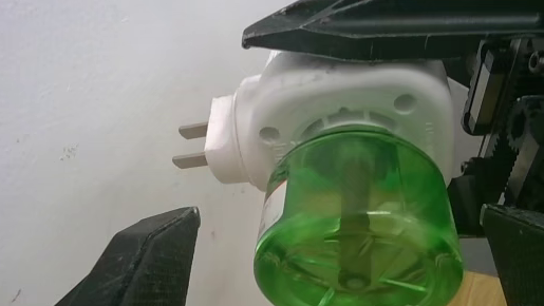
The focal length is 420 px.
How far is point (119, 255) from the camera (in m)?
0.071
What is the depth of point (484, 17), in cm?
9.2
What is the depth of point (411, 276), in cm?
9.3
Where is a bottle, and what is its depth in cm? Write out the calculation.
Location: (355, 248)
Edges: (260, 228), (454, 228)
Size in pixels = 454 − 260 = 194 px
Physical size ≈ 4.3 cm
Depth = focal length × physical size ÷ size in pixels = 420 × 4.3 ÷ 194 = 9.3 cm
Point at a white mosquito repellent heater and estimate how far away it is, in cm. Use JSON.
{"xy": [329, 101], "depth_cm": 9.9}
